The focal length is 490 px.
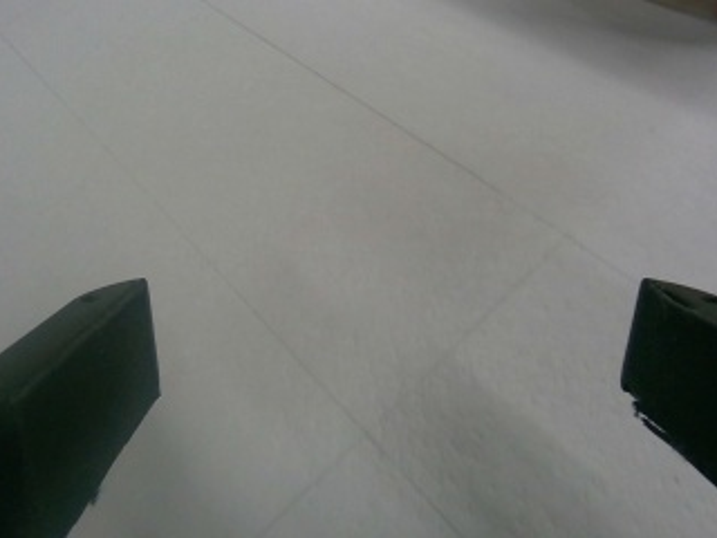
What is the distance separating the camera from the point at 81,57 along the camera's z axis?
0.242m

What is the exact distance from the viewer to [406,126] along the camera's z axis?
19.7cm

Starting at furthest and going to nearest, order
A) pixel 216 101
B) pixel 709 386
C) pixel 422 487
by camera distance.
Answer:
pixel 216 101 > pixel 422 487 > pixel 709 386

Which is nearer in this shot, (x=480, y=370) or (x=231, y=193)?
(x=480, y=370)

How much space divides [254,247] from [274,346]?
3.9cm

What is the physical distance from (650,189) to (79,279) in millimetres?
205

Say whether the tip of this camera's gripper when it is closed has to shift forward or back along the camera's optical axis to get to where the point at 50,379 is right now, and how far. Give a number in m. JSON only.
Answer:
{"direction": "back", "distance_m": 0.051}

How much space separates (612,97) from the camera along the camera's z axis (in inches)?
7.66

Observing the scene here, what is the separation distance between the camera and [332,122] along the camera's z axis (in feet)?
0.661

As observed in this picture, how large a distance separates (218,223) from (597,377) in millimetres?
136

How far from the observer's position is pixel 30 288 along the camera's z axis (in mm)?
174

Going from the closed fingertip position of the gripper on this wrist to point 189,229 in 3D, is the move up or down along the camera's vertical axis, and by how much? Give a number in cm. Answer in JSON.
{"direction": "up", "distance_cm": 2.1}

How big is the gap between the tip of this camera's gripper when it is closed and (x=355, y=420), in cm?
4.7

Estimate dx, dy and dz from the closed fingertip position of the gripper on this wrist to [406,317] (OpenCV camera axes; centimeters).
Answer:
(1.0, 0.9, 4.2)

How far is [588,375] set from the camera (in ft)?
0.463

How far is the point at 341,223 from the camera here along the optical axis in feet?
0.576

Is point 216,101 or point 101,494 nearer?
point 101,494

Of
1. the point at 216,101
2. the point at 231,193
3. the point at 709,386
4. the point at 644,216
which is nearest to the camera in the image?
the point at 709,386

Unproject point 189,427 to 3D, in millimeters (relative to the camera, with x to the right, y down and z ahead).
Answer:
(-51, 47, 143)

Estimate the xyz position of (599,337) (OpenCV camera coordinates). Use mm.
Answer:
(72, 20, 147)

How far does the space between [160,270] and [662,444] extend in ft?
0.537

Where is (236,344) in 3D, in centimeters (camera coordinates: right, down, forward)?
(-3.9, 2.4, 15.6)

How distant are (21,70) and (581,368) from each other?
28.8 cm

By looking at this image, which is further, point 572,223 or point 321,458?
point 572,223

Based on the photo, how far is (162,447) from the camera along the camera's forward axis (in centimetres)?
14.1

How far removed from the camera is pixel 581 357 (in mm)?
144
